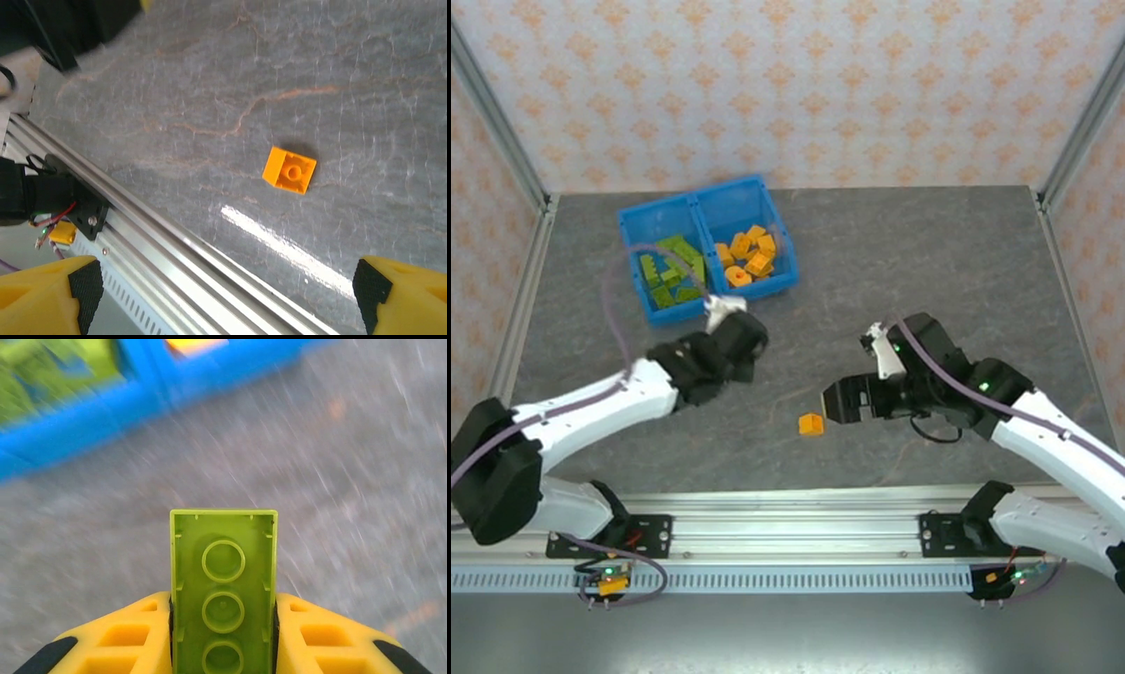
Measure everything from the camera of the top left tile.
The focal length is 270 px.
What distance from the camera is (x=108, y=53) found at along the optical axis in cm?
41.9

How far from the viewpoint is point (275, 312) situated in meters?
0.260

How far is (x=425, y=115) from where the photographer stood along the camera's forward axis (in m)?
0.201

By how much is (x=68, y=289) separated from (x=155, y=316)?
12.34 inches

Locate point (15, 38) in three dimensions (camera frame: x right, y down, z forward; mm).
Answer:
(-121, -73, 155)

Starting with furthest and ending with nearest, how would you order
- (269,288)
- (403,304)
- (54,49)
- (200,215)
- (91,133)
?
(91,133) > (200,215) > (269,288) > (54,49) > (403,304)

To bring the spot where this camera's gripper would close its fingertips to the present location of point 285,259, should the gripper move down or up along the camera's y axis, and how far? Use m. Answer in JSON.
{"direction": "down", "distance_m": 0.053}

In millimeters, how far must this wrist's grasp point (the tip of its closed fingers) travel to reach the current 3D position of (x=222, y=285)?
222

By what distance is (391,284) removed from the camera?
2.88 inches

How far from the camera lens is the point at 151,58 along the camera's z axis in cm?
36.4

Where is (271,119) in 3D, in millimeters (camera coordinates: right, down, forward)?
(44, -45, 267)

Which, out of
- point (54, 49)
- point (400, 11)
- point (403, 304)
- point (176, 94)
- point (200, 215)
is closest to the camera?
point (403, 304)

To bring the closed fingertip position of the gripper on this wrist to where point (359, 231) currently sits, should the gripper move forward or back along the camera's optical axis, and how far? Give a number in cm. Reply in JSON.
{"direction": "forward", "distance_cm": 12.8}

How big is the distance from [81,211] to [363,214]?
1.285ft

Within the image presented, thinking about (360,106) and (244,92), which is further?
(244,92)

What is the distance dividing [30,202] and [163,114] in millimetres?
225

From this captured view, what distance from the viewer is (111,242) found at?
0.396m

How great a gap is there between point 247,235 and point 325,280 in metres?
0.082

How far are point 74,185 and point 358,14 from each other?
1.434 feet

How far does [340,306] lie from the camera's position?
8.92 inches

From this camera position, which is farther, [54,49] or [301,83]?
[301,83]

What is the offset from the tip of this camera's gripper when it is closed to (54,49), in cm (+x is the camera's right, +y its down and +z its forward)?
(-9.8, -10.1, 6.0)

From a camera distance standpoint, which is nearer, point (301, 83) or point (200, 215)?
point (301, 83)

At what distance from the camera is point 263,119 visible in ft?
0.893

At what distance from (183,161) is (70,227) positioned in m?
0.265

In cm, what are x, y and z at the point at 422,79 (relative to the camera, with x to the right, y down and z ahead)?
(14.7, -6.4, 20.3)

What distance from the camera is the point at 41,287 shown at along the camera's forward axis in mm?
68
